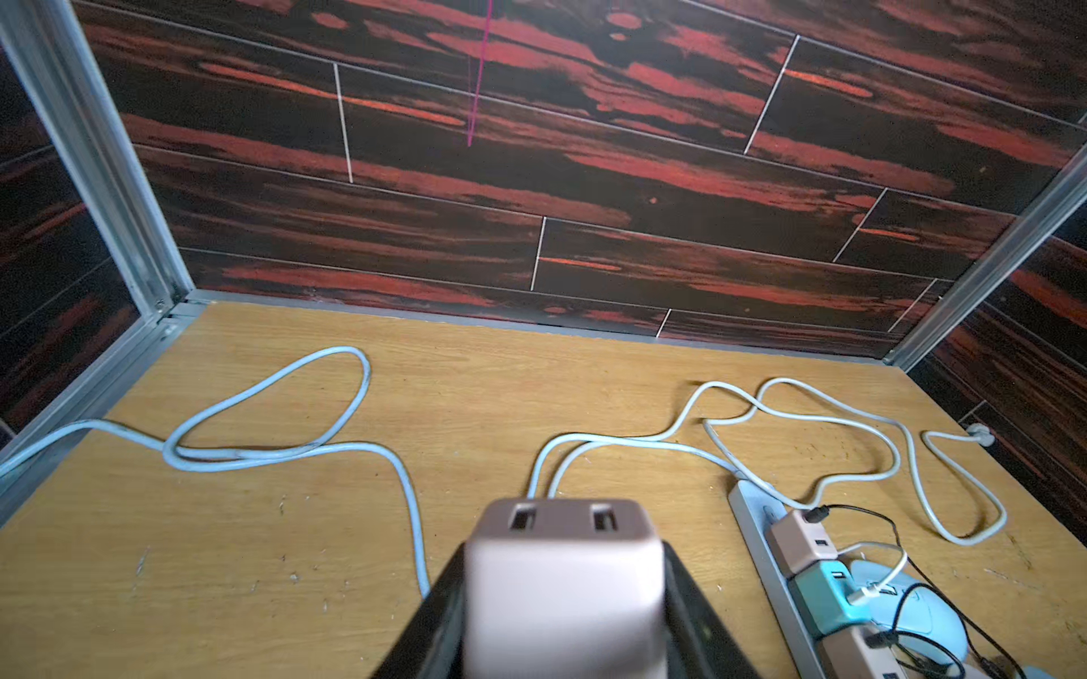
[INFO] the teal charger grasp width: 4.7 centimetres
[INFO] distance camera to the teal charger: 29.9 centimetres
